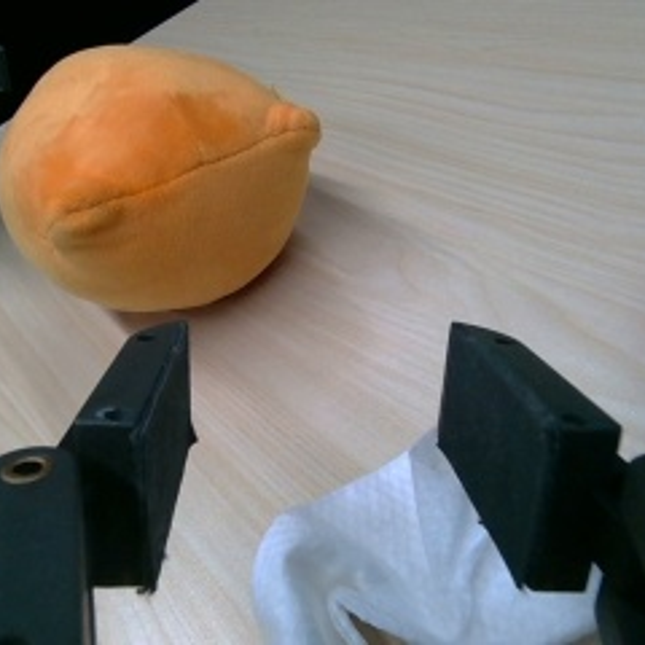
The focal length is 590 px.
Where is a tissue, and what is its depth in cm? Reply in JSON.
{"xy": [377, 565], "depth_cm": 15.8}
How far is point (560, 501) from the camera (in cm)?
7.1
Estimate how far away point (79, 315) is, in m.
0.303
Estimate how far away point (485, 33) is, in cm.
36.7
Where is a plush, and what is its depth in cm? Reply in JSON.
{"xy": [151, 176], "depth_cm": 20.1}
